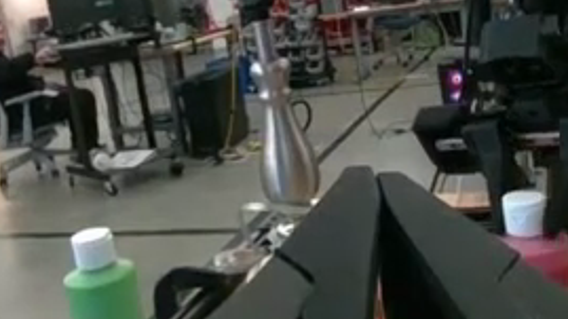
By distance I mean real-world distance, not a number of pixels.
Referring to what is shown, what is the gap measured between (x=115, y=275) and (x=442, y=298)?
0.371 meters

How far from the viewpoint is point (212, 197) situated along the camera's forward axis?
3020 mm

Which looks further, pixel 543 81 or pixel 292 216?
pixel 292 216

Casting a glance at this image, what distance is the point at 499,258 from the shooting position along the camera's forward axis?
7.5cm

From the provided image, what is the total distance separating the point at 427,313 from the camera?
0.077m

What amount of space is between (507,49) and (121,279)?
0.911ft

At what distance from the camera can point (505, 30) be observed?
43.2 cm

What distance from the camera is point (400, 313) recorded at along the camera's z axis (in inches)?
3.57

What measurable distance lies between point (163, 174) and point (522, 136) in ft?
10.118

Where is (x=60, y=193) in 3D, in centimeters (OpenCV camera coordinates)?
(-111.7, 16.1, 351.2)

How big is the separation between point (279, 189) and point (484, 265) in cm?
60.9

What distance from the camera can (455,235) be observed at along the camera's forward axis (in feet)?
0.266

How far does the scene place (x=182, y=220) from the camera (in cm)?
284.1

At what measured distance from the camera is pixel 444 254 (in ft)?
0.254

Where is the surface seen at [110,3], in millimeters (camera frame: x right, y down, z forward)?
(-907, -822, 3556)

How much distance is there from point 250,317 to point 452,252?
0.026 m

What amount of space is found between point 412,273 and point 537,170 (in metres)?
0.380

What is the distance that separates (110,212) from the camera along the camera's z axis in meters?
3.120

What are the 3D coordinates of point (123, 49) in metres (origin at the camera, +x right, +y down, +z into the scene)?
(-0.823, -0.569, 3.515)
